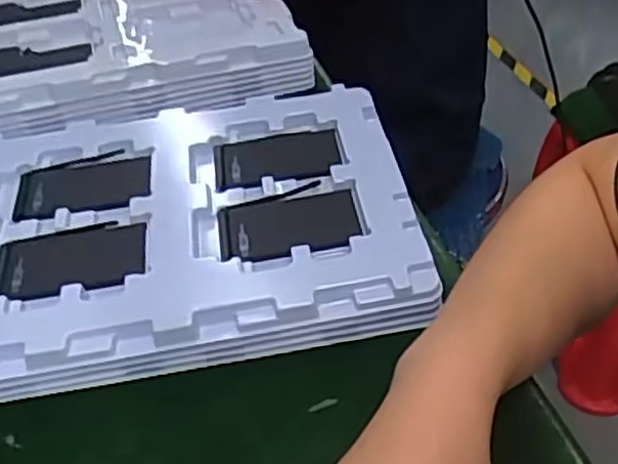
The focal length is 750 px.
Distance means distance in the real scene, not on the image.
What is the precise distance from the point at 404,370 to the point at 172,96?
323 millimetres

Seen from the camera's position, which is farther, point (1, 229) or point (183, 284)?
point (1, 229)

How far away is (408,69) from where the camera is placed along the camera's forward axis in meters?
1.02

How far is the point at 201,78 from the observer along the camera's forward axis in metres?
0.58

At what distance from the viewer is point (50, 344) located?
0.39m

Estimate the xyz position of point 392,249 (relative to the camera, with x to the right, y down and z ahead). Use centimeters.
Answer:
(4.7, 1.0, 41.5)

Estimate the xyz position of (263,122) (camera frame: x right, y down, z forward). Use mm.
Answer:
(-30, -74, 526)

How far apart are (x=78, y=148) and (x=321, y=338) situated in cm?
22.9

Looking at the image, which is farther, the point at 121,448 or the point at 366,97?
the point at 366,97

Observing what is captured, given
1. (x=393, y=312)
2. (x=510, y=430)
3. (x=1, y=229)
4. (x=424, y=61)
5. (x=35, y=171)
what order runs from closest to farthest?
(x=510, y=430) < (x=393, y=312) < (x=1, y=229) < (x=35, y=171) < (x=424, y=61)

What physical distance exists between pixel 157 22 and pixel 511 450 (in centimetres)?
45.8

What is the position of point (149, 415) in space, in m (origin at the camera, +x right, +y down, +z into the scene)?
(-0.079, 0.092, 0.383)

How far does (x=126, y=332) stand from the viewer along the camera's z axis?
1.290ft

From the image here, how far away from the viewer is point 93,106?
55.5cm

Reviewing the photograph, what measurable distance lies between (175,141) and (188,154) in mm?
16

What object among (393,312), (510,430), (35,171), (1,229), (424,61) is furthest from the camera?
(424,61)

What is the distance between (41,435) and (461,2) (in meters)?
0.78

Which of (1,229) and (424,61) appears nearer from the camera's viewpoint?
(1,229)

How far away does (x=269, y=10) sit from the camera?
2.073 feet

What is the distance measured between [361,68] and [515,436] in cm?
70.3

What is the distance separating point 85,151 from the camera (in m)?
0.52

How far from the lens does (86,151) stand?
1.705 feet

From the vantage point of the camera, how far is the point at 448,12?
0.97m
